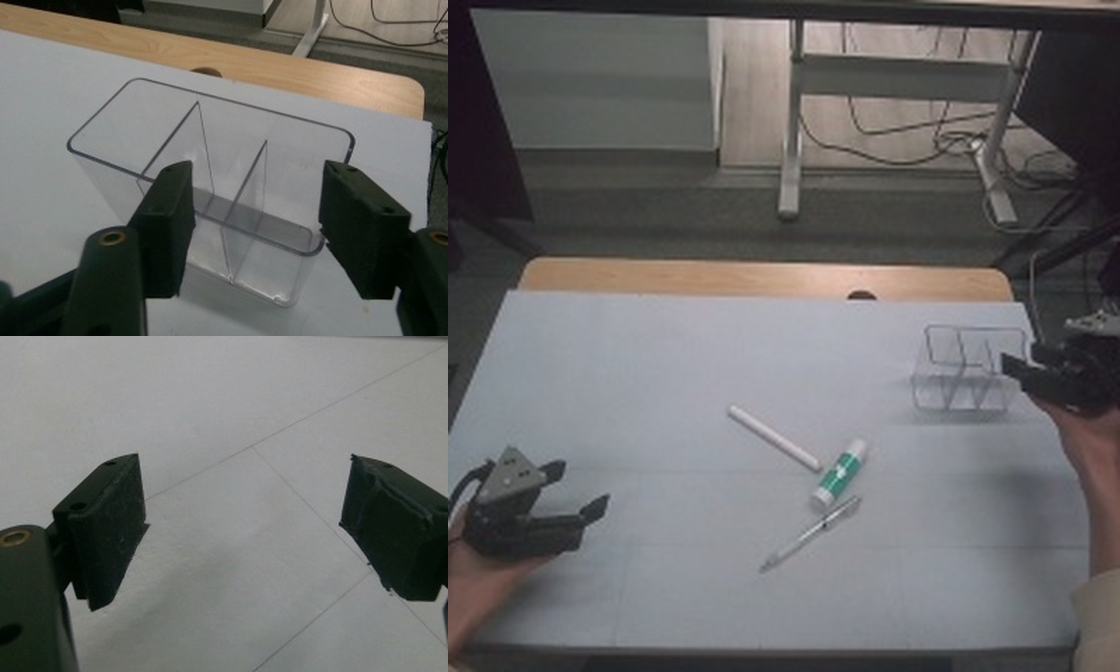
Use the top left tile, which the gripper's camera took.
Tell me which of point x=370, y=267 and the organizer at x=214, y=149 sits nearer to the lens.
point x=370, y=267
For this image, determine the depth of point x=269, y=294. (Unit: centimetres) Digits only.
18.0
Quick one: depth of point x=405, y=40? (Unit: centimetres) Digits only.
146.5
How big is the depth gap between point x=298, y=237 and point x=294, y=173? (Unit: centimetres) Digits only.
3.4
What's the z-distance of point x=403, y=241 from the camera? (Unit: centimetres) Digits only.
7.1
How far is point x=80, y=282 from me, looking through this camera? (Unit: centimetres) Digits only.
5.6
